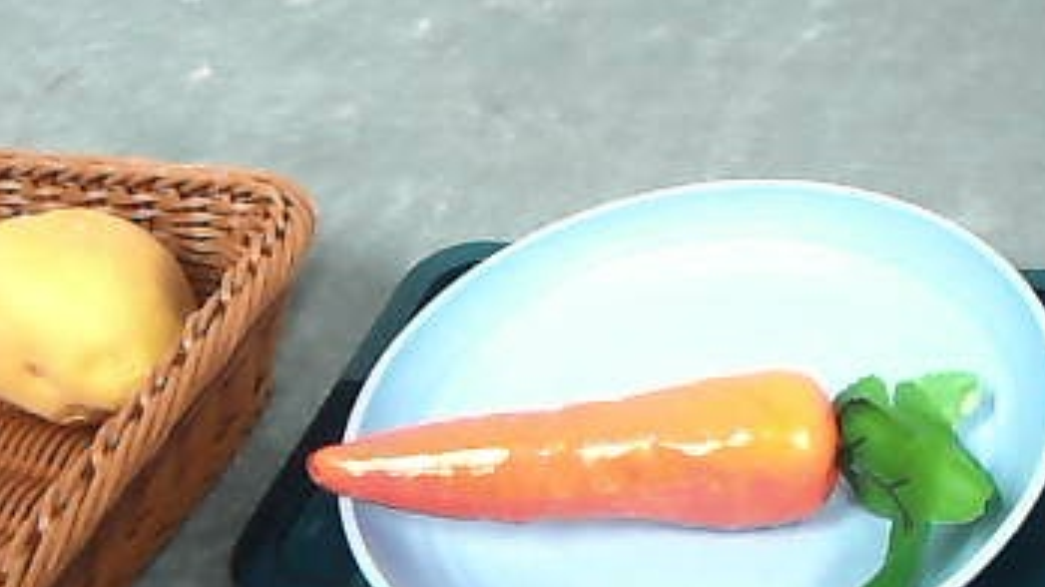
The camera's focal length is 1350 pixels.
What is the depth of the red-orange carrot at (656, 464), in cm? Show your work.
Physical size ≈ 12.4 cm
Opposite edges: (371, 505), (840, 438)
Size in the image = √((840 - 371)² + (505 - 438)²) = 474 px
Depth = focal length × physical size / size in the image = 1350 × 12.4 / 474 = 35.3 cm
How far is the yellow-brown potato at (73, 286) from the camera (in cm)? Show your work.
Physical size ≈ 6.4 cm
Opposite edges: (15, 404), (110, 214)
Size in the image = √((110 - 15)² + (404 - 214)²) = 212 px
Depth = focal length × physical size / size in the image = 1350 × 6.4 / 212 = 40.8 cm
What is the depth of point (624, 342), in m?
0.423
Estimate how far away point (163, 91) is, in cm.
61.7
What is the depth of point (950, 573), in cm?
31.6
